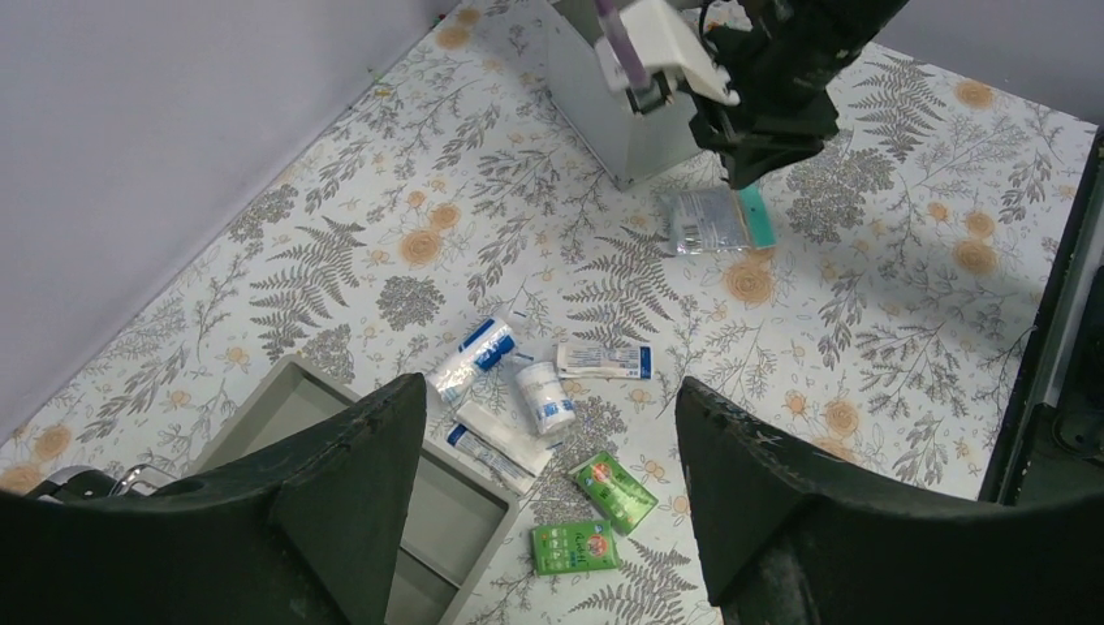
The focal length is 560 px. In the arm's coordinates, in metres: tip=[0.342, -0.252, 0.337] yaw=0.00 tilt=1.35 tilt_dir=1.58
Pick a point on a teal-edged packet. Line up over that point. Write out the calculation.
Teal-edged packet: at (611, 487)
Where the gripper would land: (562, 528)
Gap right in the image ≈ 0.037 m
Gap up in the image ≈ 0.029 m
Image right, in the arm's axes = (cos(yaw), sin(yaw)) = (cos(0.00), sin(0.00)) = (1.000, 0.000)
Image up, in the arm's axes = (-sin(yaw), cos(yaw)) = (0.000, 1.000)
Move = gap right * image right + gap up * image up = 0.037 * (1.000, 0.000) + 0.029 * (0.000, 1.000) = (0.037, 0.029) m
New position = tip + move = (0.342, -0.252) + (0.037, 0.029) = (0.379, -0.223) m
Length of the move = sqrt(0.037^2 + 0.029^2) = 0.047 m
Lined up already (within 0.02 m)? 0.047 >= 0.02, so no
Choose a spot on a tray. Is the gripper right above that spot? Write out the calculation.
Tray: at (461, 513)
Where the gripper would land: (562, 528)
Gap right in the image ≈ -0.080 m
Gap up in the image ≈ 0.012 m
Image right, in the arm's axes = (cos(yaw), sin(yaw)) = (cos(0.00), sin(0.00)) = (1.000, 0.000)
Image up, in the arm's axes = (-sin(yaw), cos(yaw)) = (0.000, 1.000)
Move = gap right * image right + gap up * image up = -0.080 * (1.000, 0.000) + 0.012 * (0.000, 1.000) = (-0.080, 0.012) m
New position = tip + move = (0.342, -0.252) + (-0.080, 0.012) = (0.262, -0.240) m
Length of the move = sqrt((-0.080)^2 + 0.012^2) = 0.081 m
Lined up (within 0.02 m)? 0.081 >= 0.02, so no
